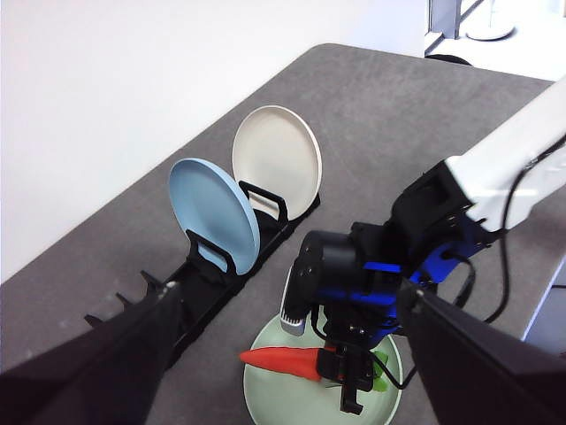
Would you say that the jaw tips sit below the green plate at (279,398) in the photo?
no
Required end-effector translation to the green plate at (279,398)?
0.013 meters left, 0.339 meters down, 0.293 meters forward
